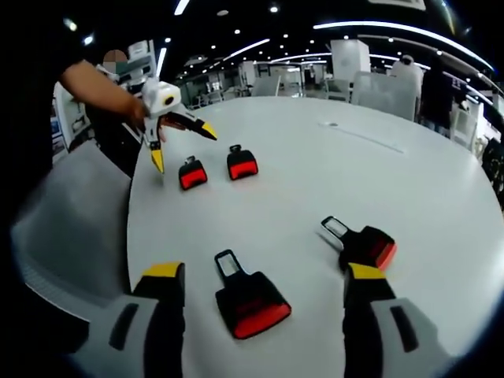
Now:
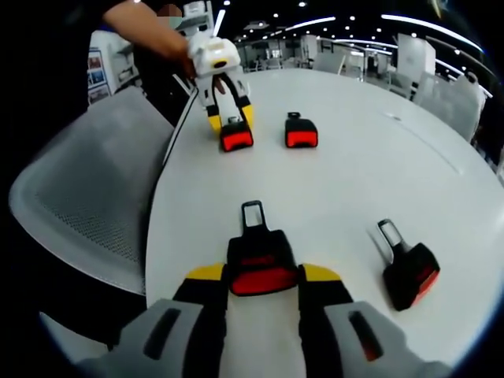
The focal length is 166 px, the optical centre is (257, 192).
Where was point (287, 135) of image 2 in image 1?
[229, 169]
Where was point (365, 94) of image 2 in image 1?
[302, 109]
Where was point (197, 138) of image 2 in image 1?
[153, 186]
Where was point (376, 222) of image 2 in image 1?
[319, 222]
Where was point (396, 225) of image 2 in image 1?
[339, 219]
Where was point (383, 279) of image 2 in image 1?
[339, 265]
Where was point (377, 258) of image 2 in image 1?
[330, 251]
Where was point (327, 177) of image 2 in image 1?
[270, 197]
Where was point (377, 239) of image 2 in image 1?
[325, 235]
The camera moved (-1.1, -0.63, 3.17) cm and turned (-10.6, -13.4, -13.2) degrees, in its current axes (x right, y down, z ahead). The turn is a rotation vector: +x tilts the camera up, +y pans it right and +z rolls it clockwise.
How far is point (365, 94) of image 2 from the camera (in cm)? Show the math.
Same point in image 1: (302, 109)
Lens distortion: too large to triangulate
Depth ≈ 52.1 cm
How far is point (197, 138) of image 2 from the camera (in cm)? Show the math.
Same point in image 1: (153, 186)
Lens distortion: too large to triangulate
Depth ≈ 31.9 cm
